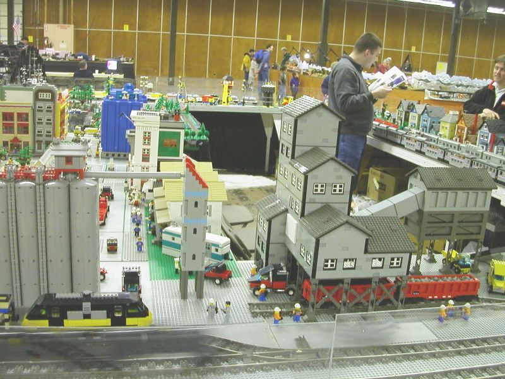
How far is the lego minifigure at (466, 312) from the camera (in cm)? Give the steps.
Endpoints: (467, 302), (466, 320)
True size ≈ 4.3 cm
Apparent size = sqrt((467 - 466)^2 + (320 - 302)^2) = 18 px
Focal length ≈ 540 px
Distance = focal length * true size / apparent size = 540 * 4.3 / 18 = 129.0 cm
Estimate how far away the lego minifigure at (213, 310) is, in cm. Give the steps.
Endpoints: (210, 298), (213, 320)
True size ≈ 5.0 cm
Apparent size = sqrt((213 - 210)^2 + (320 - 298)^2) = 22 px
Distance = focal length * true size / apparent size = 540 * 5.0 / 22 = 122.7 cm
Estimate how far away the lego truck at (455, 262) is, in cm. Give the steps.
Endpoints: (441, 253), (472, 262)
True size ≈ 9.7 cm
Apparent size = sqrt((472 - 441)^2 + (262 - 253)^2) = 32 px
Distance = focal length * true size / apparent size = 540 * 9.7 / 32 = 163.7 cm
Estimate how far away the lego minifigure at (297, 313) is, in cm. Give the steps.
Endpoints: (297, 302), (297, 322)
True size ≈ 4.5 cm
Apparent size = 322 - 302 = 20 px
Distance = focal length * true size / apparent size = 540 * 4.5 / 20 = 121.5 cm
